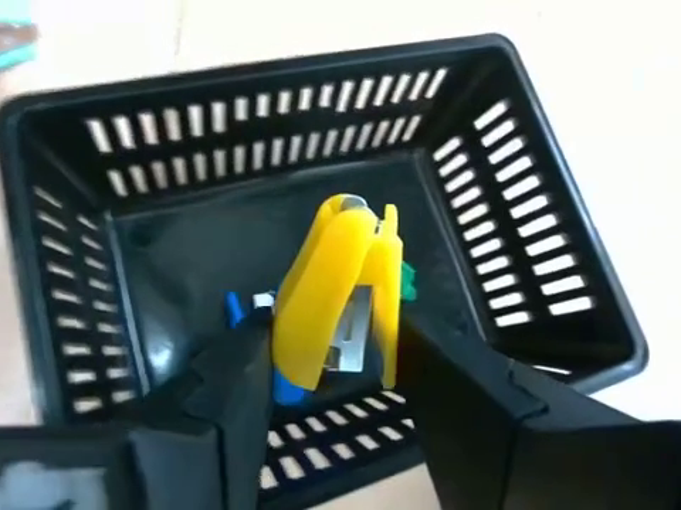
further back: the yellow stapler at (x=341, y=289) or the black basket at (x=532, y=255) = the black basket
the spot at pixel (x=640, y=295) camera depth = 8.4 inches
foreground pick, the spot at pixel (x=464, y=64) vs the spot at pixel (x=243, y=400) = the spot at pixel (x=243, y=400)
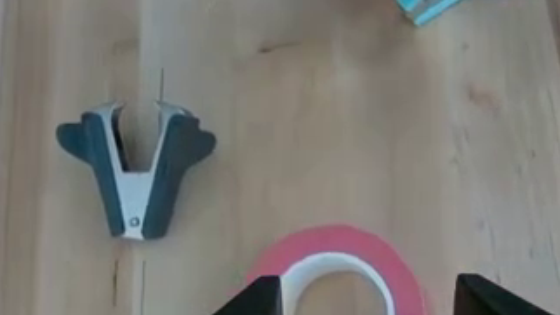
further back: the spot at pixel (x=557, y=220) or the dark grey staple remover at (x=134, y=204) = the dark grey staple remover at (x=134, y=204)
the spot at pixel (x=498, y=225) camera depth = 7.8 inches
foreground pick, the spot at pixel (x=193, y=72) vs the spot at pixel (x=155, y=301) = the spot at pixel (x=155, y=301)
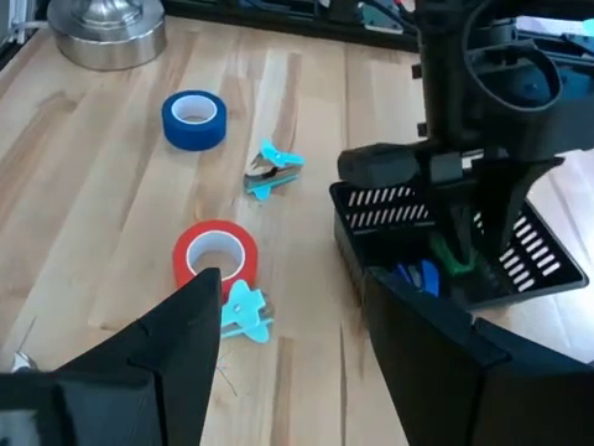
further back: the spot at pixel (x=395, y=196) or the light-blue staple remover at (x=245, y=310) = the spot at pixel (x=395, y=196)
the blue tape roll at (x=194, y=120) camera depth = 14.8 inches
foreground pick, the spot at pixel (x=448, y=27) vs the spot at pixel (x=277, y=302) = the spot at pixel (x=448, y=27)
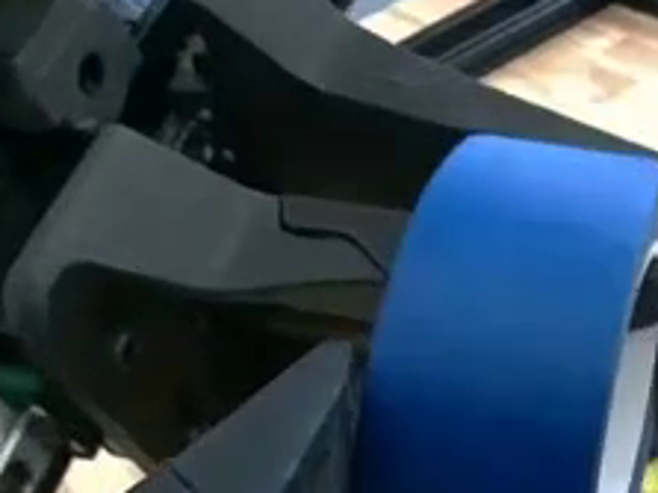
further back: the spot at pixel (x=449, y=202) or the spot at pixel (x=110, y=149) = the spot at pixel (x=110, y=149)
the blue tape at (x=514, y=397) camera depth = 3.7 inches
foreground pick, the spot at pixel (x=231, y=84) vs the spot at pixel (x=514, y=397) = the spot at pixel (x=514, y=397)
